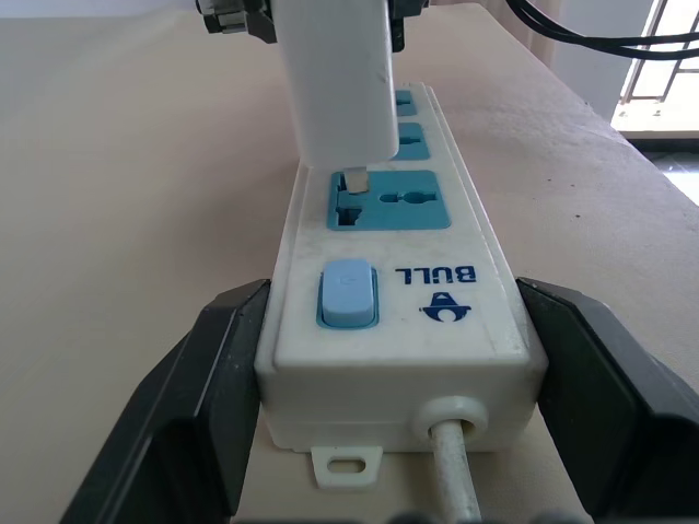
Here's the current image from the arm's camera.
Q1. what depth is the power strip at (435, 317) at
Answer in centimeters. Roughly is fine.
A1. About 9 cm

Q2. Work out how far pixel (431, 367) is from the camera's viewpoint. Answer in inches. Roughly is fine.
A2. About 3 in

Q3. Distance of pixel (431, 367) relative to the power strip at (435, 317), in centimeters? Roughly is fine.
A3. About 1 cm

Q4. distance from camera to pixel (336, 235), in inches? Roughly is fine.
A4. About 4 in

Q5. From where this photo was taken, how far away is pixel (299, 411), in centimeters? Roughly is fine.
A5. About 9 cm

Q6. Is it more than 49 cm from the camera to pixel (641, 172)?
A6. Nope

